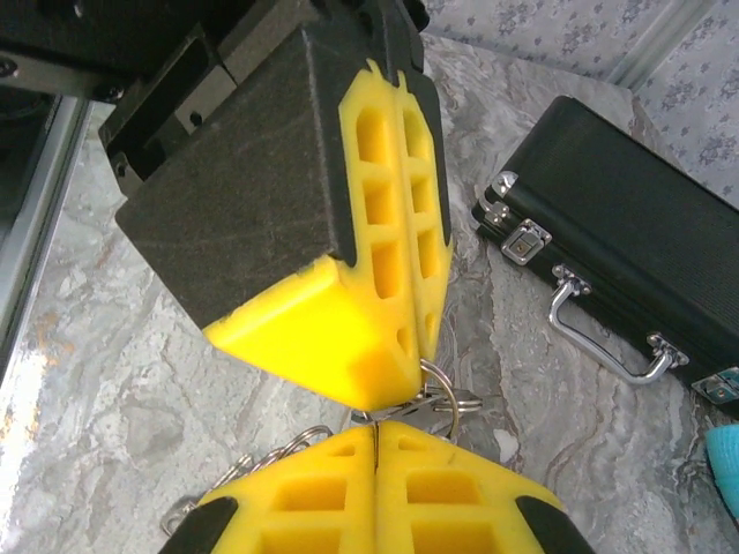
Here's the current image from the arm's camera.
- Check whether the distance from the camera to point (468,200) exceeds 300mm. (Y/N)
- Y
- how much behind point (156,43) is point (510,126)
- 449mm
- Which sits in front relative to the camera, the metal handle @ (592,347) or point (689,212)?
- the metal handle @ (592,347)
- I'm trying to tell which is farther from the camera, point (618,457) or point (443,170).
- point (618,457)
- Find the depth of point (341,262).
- 68mm
